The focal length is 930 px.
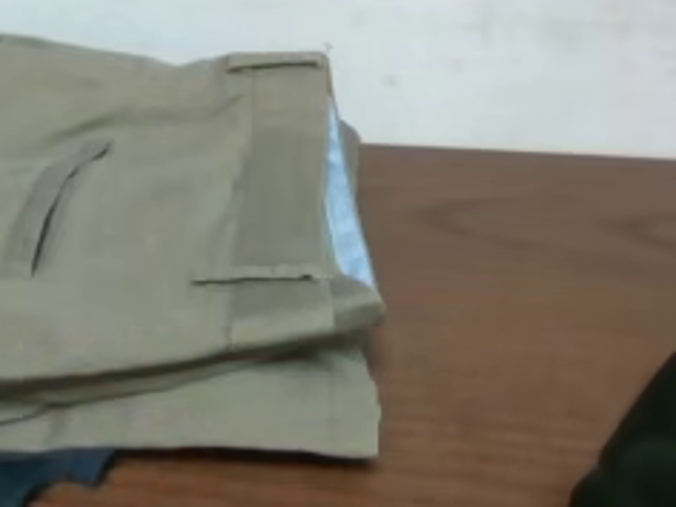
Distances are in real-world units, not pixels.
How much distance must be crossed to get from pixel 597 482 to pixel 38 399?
0.658 ft

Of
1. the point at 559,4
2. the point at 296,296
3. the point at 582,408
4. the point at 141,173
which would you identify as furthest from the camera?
the point at 559,4

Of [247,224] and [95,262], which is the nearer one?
[95,262]

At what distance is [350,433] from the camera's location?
13.45 inches

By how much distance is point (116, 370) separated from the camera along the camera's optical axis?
0.333 meters

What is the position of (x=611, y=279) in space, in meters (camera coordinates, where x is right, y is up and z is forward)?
(0.143, -0.014, 0.478)

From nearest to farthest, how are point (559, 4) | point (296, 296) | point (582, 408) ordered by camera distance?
point (296, 296) < point (582, 408) < point (559, 4)

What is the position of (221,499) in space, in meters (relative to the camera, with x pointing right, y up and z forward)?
(-0.041, -0.089, 0.334)

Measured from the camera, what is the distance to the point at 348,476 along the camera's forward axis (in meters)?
0.346

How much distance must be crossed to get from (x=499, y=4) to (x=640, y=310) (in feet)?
0.730

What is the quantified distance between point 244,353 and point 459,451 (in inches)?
3.64

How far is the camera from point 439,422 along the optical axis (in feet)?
1.228

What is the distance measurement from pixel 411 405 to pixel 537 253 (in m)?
0.154

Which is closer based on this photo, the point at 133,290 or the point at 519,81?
the point at 133,290

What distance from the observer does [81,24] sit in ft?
1.937

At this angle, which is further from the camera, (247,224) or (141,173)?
(141,173)

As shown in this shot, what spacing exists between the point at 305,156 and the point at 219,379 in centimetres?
13.9

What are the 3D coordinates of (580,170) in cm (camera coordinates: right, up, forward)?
(15.7, 5.3, 59.7)

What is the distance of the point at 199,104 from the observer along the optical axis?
47.9 cm

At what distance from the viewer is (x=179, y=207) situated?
40.2cm

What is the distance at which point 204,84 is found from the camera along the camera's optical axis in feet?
1.611

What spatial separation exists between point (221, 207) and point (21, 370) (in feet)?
0.381

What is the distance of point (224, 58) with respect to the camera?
1.650ft
